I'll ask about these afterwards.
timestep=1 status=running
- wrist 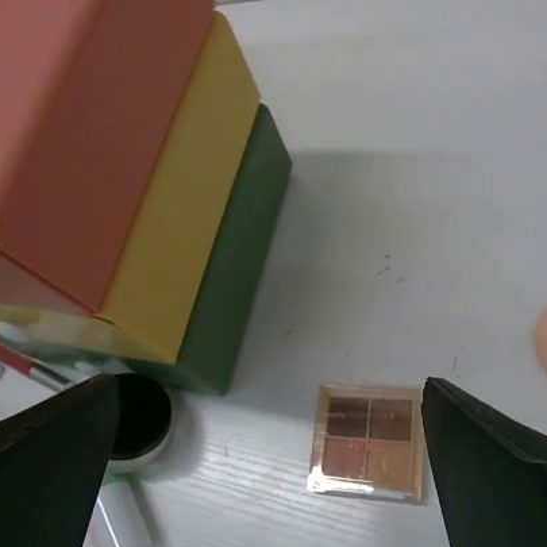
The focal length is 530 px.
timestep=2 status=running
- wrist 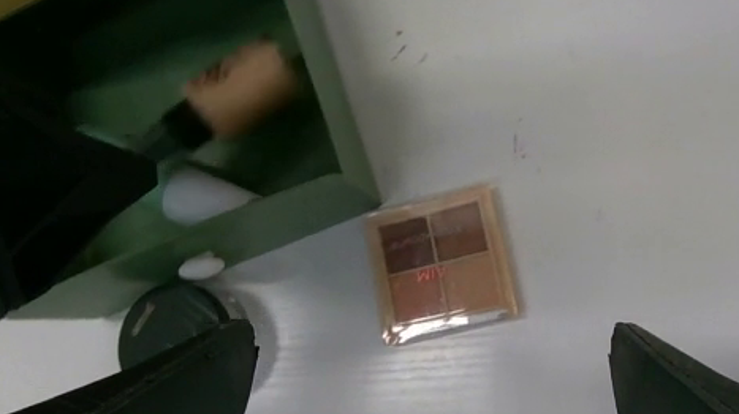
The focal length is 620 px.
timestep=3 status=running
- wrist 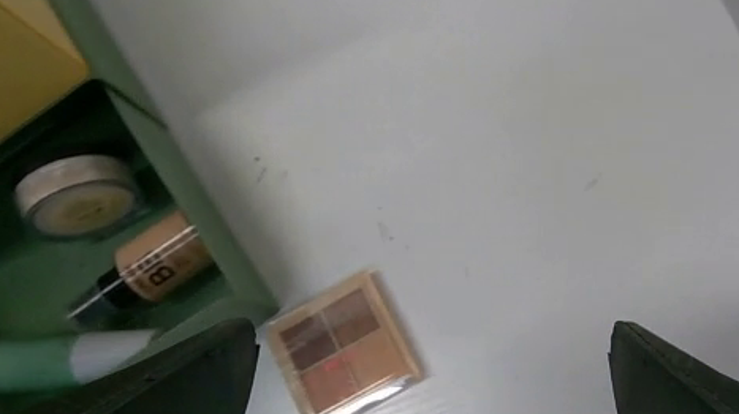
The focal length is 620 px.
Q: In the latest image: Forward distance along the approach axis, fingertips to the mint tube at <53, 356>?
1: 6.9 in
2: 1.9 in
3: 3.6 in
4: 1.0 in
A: 3
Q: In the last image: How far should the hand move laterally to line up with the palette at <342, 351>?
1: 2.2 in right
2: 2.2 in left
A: 2
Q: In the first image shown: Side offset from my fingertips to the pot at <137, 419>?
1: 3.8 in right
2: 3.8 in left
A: 2
